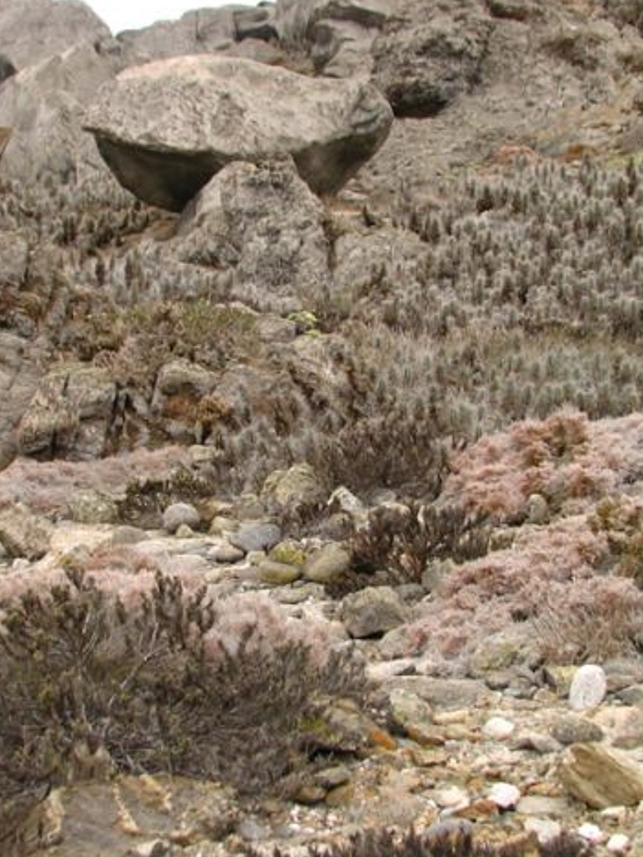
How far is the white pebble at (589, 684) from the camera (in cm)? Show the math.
Opposite edges: (587, 663), (587, 711)
Actual size ≈ 20.8 cm
Size in the image = 711 - 663 = 48 px
Focal length ≈ 1060 px
Distance from the camera = focal length × actual size / size in the image = 1060 × 20.8 / 48 = 459.3 cm
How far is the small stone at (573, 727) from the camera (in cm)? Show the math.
Opposite edges: (549, 733), (600, 727)
Actual size ≈ 20.2 cm
Size in the image = √((600 - 549)² + (733 - 727)²) = 51 px
Distance from the camera = focal length × actual size / size in the image = 1060 × 20.2 / 51 = 419.8 cm
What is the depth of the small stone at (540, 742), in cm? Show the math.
Opposite edges: (513, 739), (562, 747)
Actual size ≈ 19.4 cm
Size in the image = √((562 - 513)² + (747 - 739)²) = 50 px
Distance from the camera = focal length × actual size / size in the image = 1060 × 19.4 / 50 = 411.3 cm
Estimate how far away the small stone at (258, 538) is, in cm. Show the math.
Opposite edges: (229, 539), (281, 533)
Actual size ≈ 37.2 cm
Size in the image = √((281 - 229)² + (539 - 533)²) = 52 px
Distance from the camera = focal length × actual size / size in the image = 1060 × 37.2 / 52 = 758.3 cm
